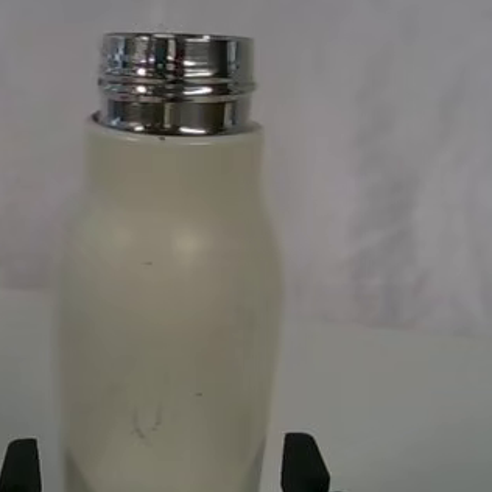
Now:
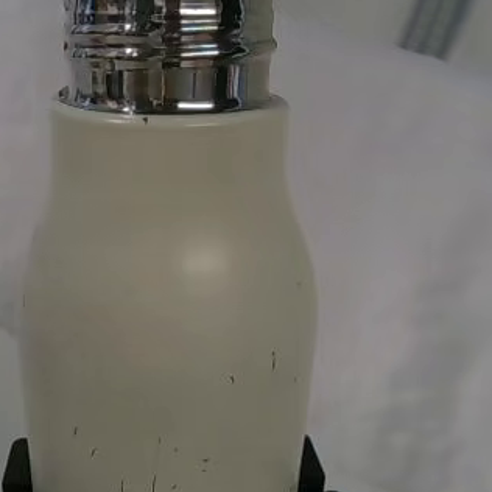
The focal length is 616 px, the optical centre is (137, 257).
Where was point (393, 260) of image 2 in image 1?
[318, 117]
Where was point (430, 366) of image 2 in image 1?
[379, 204]
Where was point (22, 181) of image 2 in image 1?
out of view
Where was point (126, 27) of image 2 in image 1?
moved
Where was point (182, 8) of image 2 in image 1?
moved
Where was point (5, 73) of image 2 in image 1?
out of view
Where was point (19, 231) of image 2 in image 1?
out of view
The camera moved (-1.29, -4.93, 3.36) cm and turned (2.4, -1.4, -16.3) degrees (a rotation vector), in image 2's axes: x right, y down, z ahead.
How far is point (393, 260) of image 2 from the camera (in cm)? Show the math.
Same point in image 1: (318, 117)
Lens distortion: small
Without the rotation = (318, 117) rotated by (-2.4, 1.4, 16.3) degrees = (362, 201)
Shift in y = 201 - 260 = -59 px
Pixels from centre = 201 - 257 = -56 px
Depth = (focal length × move down - pixels from centre × move ahead) / shift = (616 × (-4.93) - (-56) × 3.36) / (-59) = (-3036.88 - (-188.16)) / (-59) = -2848.72 / (-59) = 48.3 cm
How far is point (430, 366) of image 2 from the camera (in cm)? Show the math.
Same point in image 1: (379, 204)
Lens distortion: small
Without the rotation = (379, 204) rotated by (-2.4, 1.4, 16.3) degrees = (398, 302)
Shift in y = 302 - 366 = -64 px
Pixels from centre = 302 - 257 = 45 px
Depth = (focal length × move down - pixels from centre × move ahead) / shift = (616 × (-4.93) - 45 × 3.36) / (-64) = (-3036.88 - 151.2) / (-64) = -3188.08 / (-64) = 49.8 cm
